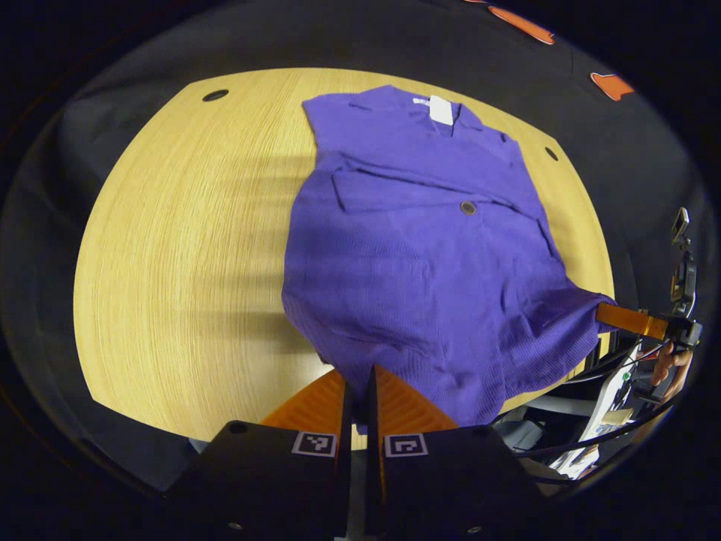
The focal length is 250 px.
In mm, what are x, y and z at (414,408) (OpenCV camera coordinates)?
(25, 72, 92)

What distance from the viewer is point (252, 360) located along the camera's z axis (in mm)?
217

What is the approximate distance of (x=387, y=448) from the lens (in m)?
0.059

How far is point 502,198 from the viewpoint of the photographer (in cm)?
32.2

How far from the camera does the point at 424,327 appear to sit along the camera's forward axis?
25.1 cm

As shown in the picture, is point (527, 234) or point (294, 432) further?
point (527, 234)

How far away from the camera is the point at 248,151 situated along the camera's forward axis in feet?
0.915

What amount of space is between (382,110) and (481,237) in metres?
0.302

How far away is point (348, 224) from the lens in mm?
270

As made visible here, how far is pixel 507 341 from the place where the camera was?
0.836ft

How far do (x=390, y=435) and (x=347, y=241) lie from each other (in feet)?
0.738

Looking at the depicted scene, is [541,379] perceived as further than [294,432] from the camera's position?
Yes

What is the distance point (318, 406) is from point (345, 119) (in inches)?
16.16

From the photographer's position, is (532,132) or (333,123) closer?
(333,123)

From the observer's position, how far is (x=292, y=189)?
0.274 metres

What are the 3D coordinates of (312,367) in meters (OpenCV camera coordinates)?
(-0.050, 0.113, 0.227)

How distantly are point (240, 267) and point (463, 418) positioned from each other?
0.318m

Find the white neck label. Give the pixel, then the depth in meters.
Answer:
[441,110], 0.373 meters

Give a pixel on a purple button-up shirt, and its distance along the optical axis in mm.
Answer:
[418, 247], 280 mm
